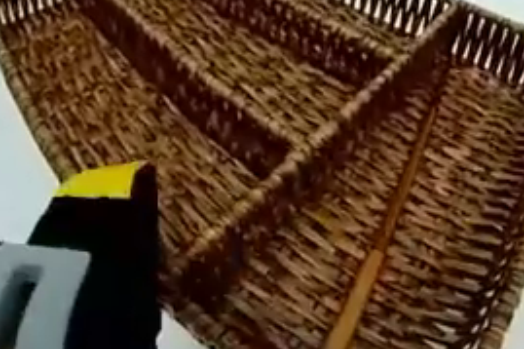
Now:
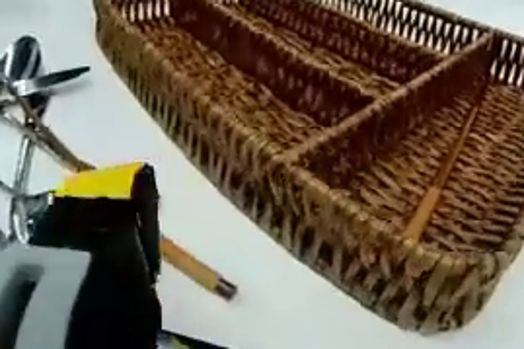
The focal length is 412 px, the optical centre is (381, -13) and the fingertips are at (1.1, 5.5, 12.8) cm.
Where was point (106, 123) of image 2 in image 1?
[1, 164]
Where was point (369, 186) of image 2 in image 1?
[292, 248]
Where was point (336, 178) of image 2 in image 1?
[248, 248]
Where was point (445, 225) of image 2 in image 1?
[388, 301]
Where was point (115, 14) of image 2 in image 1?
[5, 15]
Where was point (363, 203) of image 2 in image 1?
[284, 278]
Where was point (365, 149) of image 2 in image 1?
[285, 207]
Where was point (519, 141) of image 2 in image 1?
[485, 157]
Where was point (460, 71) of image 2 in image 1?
[413, 67]
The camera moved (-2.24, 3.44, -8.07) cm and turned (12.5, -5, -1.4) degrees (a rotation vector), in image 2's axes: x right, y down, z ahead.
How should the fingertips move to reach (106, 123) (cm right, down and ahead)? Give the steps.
In image 1: (1, 164)
Lens distortion: too large to triangulate
Depth by eye: about 20.5 cm
Right of the camera: about -17.3 cm
Down from the camera: about 8.6 cm
Offset = (right, down, depth) - fingertips = (-17.3, 8.6, 20.5) - (1.1, 5.5, 12.8) = (-18.4, 3.1, 7.7) cm
Would the fingertips close on that exact spot? no
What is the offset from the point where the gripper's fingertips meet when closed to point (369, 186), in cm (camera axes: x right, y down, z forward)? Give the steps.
In image 1: (292, 248)
Lens distortion: too large to triangulate
Depth by eye: about 20.4 cm
Right of the camera: about -0.7 cm
Down from the camera: about 10.8 cm
Offset = (right, down, depth) - fingertips = (-0.7, 10.8, 20.4) - (1.1, 5.5, 12.8) = (-1.8, 5.3, 7.6) cm
Would the fingertips close on that exact spot? no
